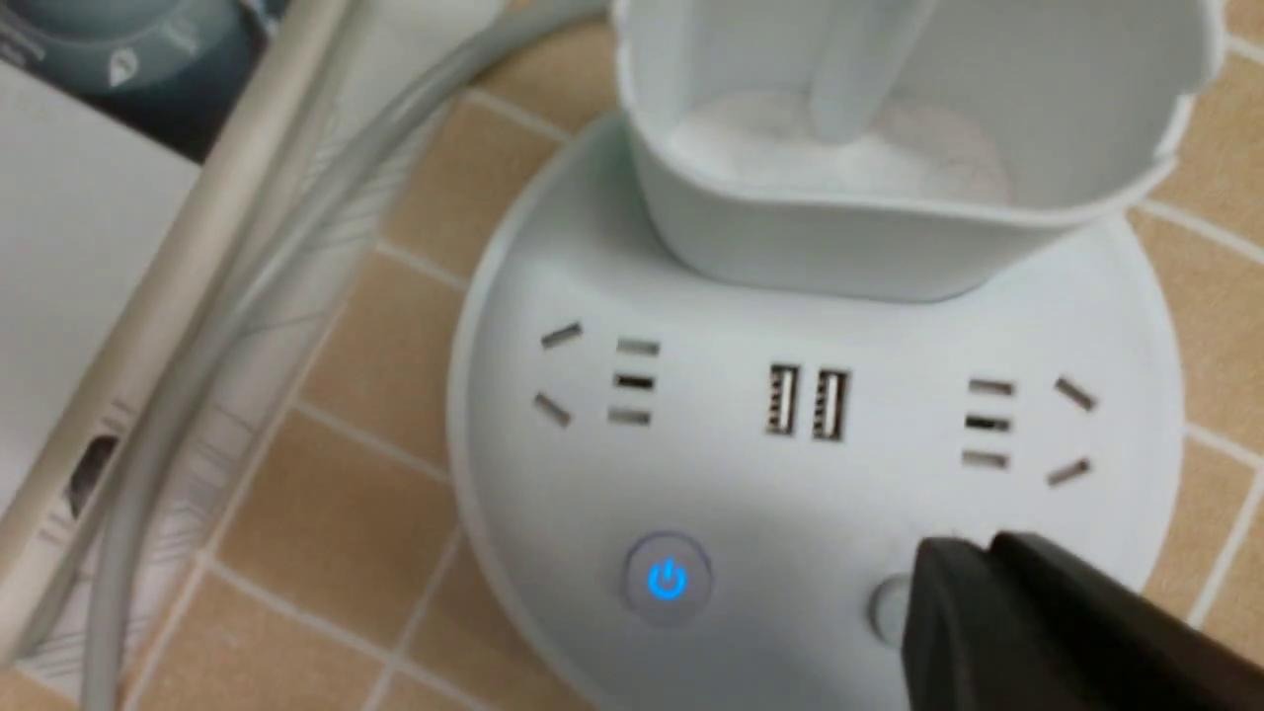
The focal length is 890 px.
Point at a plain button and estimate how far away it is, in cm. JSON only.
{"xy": [889, 607], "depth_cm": 15.2}
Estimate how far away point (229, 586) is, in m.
0.188
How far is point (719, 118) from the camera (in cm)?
16.6
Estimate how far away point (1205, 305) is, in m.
0.184
